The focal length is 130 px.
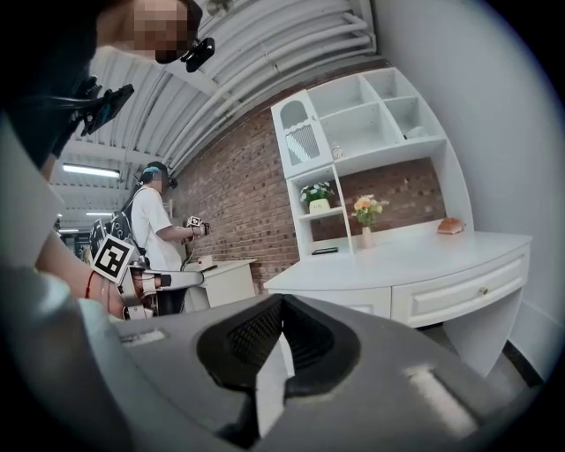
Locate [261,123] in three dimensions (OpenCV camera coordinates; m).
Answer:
(-0.242, -1.165, 1.264)

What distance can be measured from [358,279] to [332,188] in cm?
71.5

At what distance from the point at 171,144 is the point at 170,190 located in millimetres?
1054

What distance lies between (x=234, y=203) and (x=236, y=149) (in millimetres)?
670

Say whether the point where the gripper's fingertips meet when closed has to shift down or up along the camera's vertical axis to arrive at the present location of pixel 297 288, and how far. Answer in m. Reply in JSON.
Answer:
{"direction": "down", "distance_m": 0.137}

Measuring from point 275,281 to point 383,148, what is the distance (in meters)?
0.82

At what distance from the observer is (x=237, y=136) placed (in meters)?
1.43

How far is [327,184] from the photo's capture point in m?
0.74

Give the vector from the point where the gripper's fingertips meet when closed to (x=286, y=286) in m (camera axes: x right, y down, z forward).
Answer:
(0.017, 0.143, 0.312)

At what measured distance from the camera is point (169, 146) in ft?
5.97

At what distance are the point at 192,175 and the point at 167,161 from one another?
585 millimetres

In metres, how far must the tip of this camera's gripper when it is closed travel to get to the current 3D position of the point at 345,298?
0.31

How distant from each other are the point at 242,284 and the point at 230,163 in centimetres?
135.0

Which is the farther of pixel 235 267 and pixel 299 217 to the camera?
pixel 235 267

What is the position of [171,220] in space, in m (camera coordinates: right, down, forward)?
(-1.963, -0.119, 1.945)

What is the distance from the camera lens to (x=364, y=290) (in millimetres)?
297

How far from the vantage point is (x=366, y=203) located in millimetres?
615

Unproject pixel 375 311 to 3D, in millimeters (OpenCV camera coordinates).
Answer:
(248, 226, 281)

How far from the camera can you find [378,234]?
2.476ft

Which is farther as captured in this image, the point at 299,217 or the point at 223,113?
the point at 223,113

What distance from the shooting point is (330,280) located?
393 millimetres

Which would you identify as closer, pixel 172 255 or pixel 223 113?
pixel 172 255

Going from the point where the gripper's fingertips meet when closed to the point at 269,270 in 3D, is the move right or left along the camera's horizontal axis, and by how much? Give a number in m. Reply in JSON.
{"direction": "left", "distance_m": 0.124}

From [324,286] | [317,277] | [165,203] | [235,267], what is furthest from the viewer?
[165,203]

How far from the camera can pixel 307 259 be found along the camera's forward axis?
2.393ft

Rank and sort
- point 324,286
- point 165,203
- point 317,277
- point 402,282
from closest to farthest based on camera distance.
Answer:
point 402,282, point 324,286, point 317,277, point 165,203

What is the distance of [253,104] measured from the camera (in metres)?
1.29
